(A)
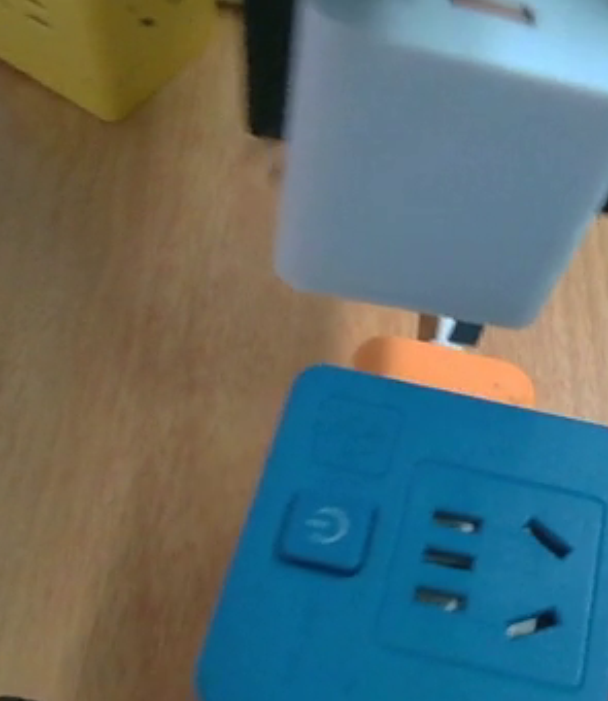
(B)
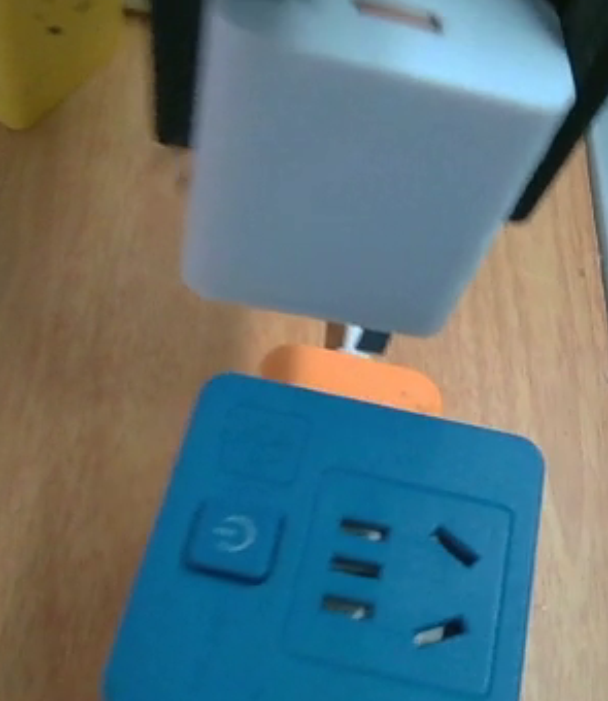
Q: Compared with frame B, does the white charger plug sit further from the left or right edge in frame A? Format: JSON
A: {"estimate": "left"}
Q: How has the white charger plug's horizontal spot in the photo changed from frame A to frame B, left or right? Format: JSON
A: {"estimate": "left"}
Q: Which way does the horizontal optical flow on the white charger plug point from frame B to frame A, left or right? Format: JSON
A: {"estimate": "right"}
